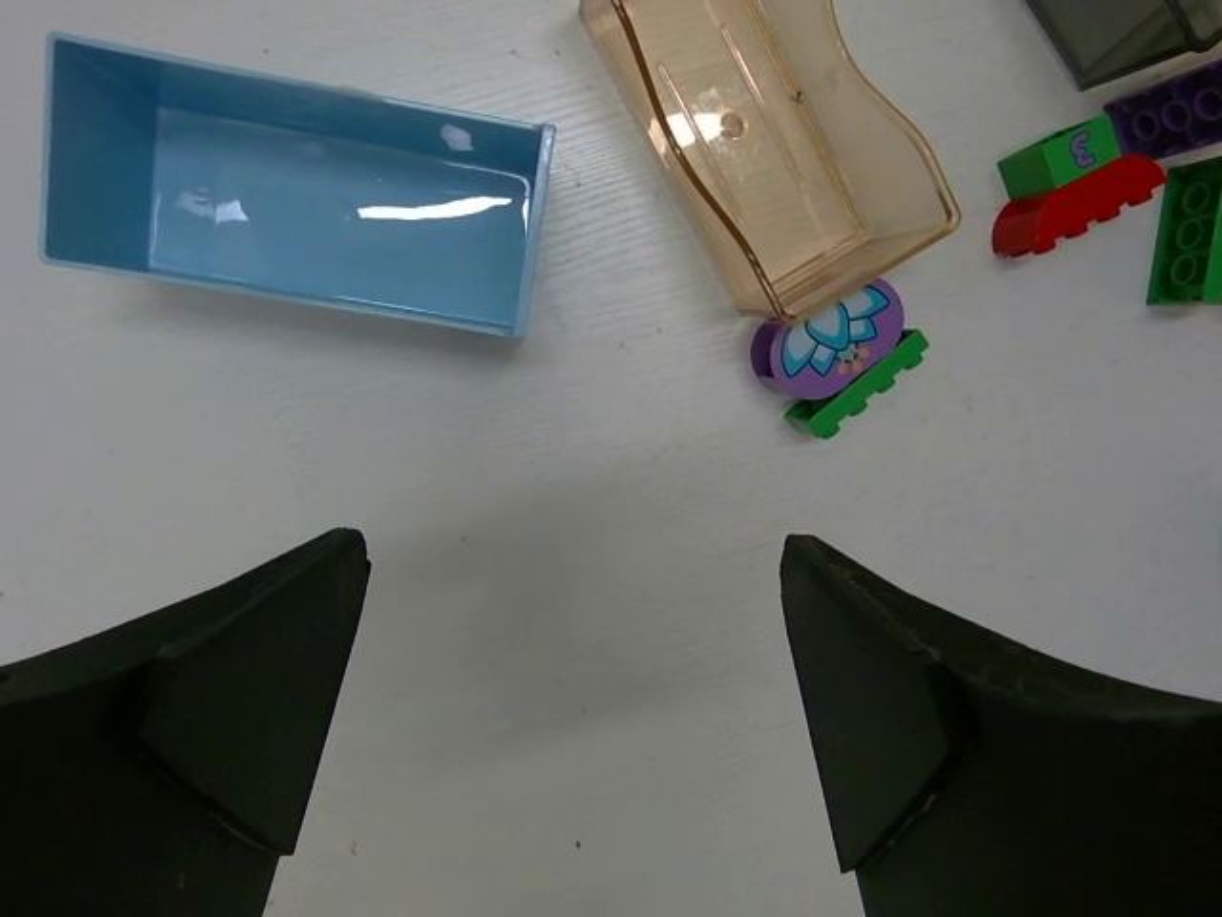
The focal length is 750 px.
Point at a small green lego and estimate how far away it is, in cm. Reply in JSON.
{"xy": [1186, 276], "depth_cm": 34.7}
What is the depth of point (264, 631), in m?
0.107
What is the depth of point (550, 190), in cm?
33.1
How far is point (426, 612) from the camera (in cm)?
36.1
